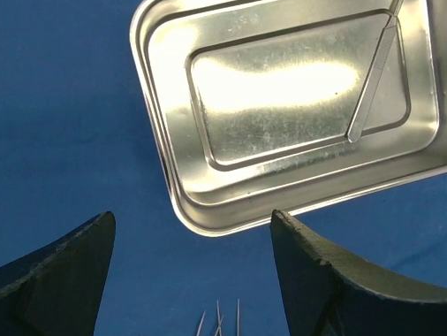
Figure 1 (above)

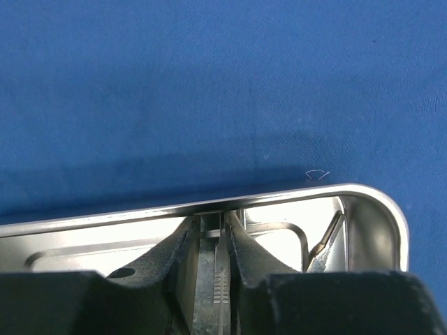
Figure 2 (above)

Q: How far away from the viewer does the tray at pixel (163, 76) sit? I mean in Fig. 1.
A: 24.9 cm.
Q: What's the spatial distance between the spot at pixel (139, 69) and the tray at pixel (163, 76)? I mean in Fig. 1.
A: 4.7 cm.
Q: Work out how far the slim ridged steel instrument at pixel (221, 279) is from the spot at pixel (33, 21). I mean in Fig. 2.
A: 17.3 cm.
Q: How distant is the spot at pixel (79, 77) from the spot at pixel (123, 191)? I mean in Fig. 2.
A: 6.5 cm.
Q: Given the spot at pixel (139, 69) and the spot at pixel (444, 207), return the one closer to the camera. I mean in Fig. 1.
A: The spot at pixel (139, 69).
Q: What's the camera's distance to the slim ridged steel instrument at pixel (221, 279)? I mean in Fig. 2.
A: 16.3 cm.
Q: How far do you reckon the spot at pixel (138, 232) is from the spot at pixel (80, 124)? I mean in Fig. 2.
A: 6.9 cm.
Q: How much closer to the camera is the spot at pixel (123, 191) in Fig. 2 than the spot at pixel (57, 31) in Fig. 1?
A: 7.7 cm.
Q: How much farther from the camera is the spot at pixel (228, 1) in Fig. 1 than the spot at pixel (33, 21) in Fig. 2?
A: 10.6 cm.
